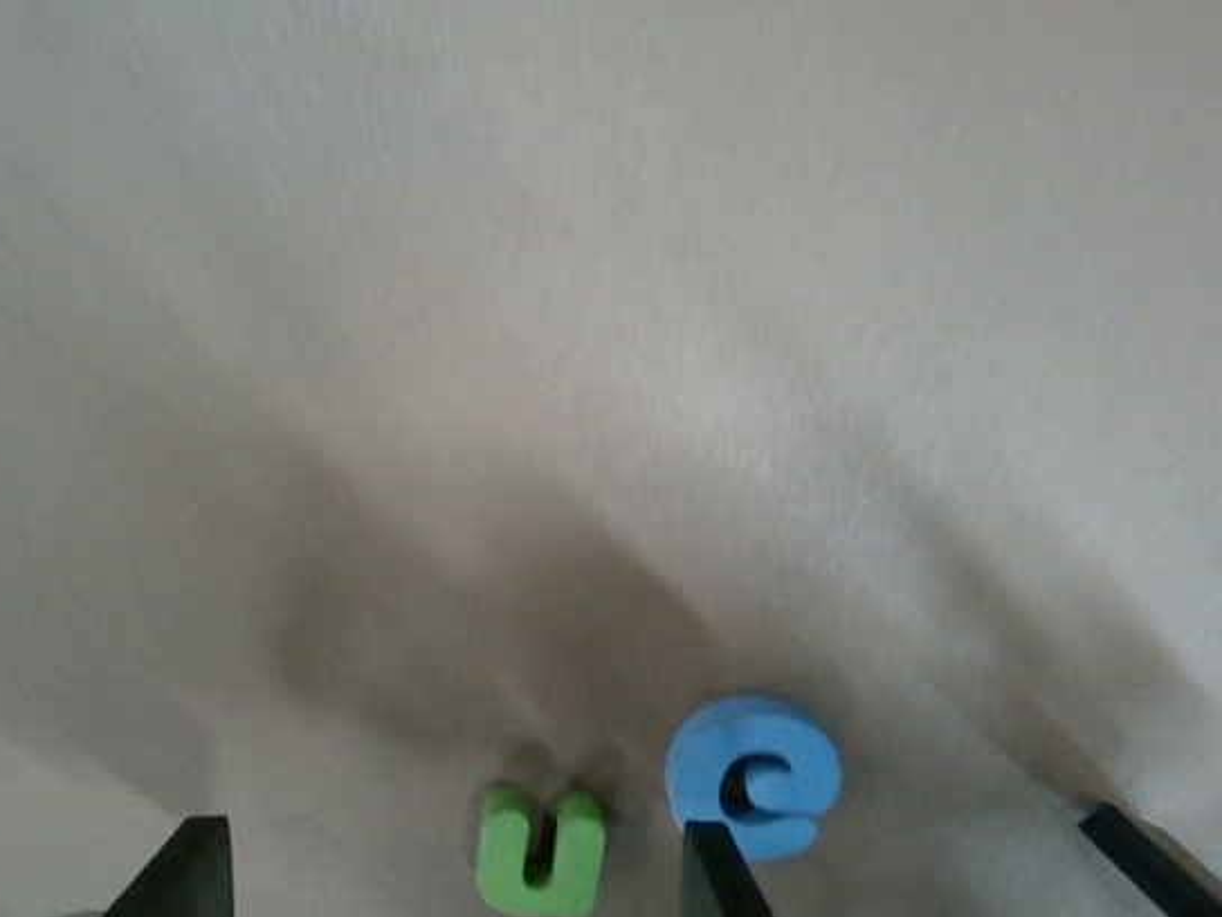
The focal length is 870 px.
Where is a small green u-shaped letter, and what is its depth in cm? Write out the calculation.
Pixel: (520, 886)
Opposite edges: (478, 848), (601, 859)
Size in pixels = sqrt((601 - 478)**2 + (859 - 848)**2) = 123 px
True size ~ 2.3 cm
Distance = focal length * true size / size in pixels = 870 * 2.3 / 123 = 16.3 cm
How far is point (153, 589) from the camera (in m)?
0.151
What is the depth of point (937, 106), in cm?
13.0
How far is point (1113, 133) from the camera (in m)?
0.131
